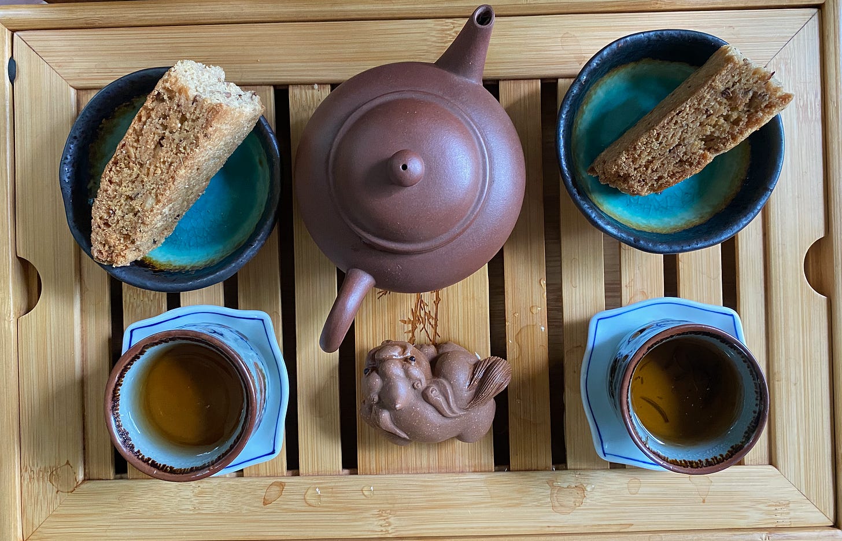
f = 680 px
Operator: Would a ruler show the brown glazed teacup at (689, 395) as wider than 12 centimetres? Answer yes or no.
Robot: no
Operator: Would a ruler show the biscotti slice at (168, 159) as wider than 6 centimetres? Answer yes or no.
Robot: no
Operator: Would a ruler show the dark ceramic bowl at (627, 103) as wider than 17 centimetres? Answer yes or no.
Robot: no
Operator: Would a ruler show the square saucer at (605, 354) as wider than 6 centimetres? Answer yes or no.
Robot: yes
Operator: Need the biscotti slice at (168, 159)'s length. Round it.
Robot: 10 centimetres
